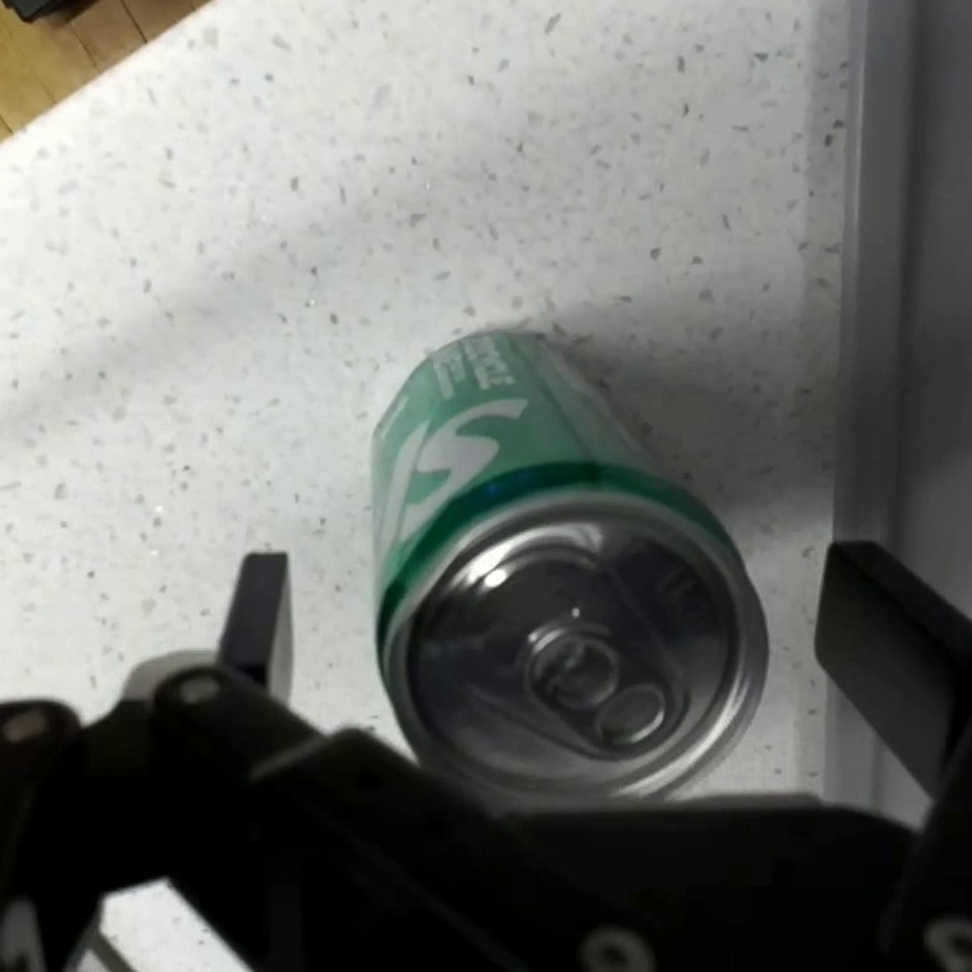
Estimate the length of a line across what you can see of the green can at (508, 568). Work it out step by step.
Physical size ≈ 5.2 cm
Edge pixels: (374, 573), (740, 560)
Apparent size = √((740 - 374)² + (573 - 560)²) = 366 px
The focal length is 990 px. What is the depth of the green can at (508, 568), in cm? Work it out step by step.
Depth = focal length × physical size / apparent size = 990 × 5.2 / 366 = 14.1 cm
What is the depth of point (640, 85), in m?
0.217
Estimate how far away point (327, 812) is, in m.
0.088
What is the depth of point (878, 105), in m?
0.210
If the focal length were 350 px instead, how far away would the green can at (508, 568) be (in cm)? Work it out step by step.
Depth = focal length × physical size / apparent size = 350 × 5.2 / 366 = 5.0 cm
